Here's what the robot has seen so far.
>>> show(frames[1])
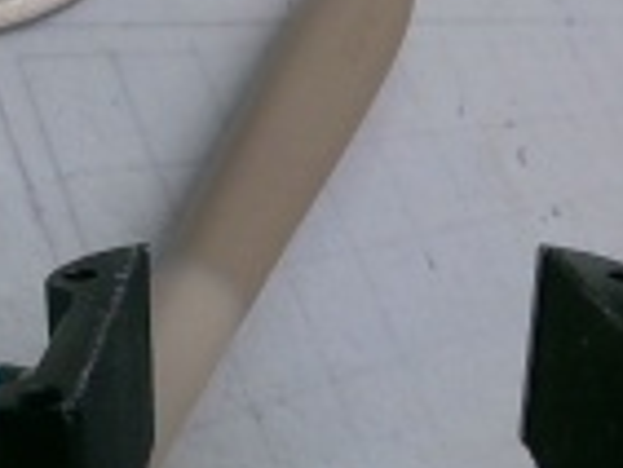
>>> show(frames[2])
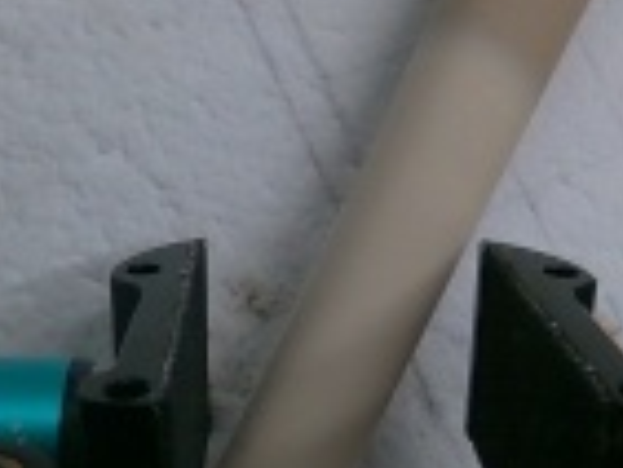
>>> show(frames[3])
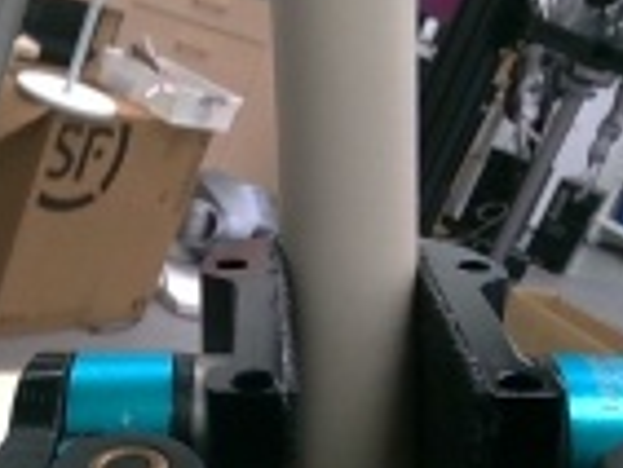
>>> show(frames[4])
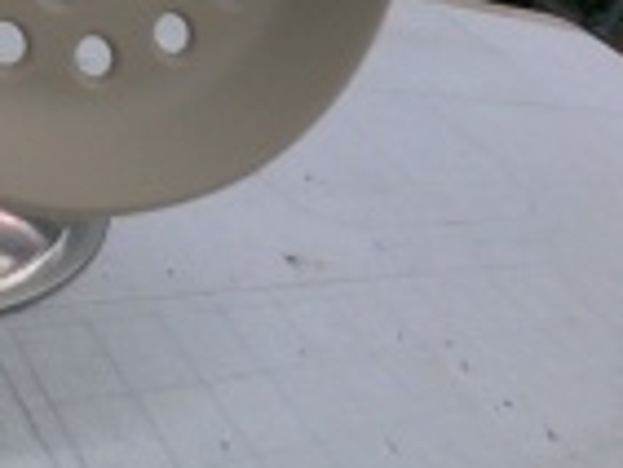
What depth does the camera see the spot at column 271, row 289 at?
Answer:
approx. 10.7in
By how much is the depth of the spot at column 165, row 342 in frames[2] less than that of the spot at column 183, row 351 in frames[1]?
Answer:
3.2in
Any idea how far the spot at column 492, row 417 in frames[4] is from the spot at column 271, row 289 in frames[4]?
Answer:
approx. 2.8in
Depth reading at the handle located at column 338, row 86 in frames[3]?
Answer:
approx. 3.6in
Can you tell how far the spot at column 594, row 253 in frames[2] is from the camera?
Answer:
approx. 5.2in
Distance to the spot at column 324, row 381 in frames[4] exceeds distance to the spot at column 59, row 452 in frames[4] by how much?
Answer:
approx. 2.3in
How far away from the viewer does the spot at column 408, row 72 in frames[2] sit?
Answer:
approx. 4.0in
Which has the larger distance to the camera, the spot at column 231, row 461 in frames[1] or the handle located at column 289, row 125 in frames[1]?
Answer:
the handle located at column 289, row 125 in frames[1]
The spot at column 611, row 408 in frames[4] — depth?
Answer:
approx. 11.6in
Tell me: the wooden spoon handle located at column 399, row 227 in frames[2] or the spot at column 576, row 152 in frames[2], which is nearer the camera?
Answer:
the wooden spoon handle located at column 399, row 227 in frames[2]
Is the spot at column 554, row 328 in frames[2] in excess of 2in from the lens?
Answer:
yes
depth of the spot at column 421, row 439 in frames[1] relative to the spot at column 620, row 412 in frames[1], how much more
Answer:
approx. 3.9in
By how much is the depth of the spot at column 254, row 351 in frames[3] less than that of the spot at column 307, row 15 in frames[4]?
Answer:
5.3in
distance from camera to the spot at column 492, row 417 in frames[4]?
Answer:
approx. 10.4in
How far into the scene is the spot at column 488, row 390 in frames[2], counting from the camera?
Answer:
approx. 3.8in
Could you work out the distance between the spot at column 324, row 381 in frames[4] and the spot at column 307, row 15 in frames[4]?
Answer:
approx. 3.6in
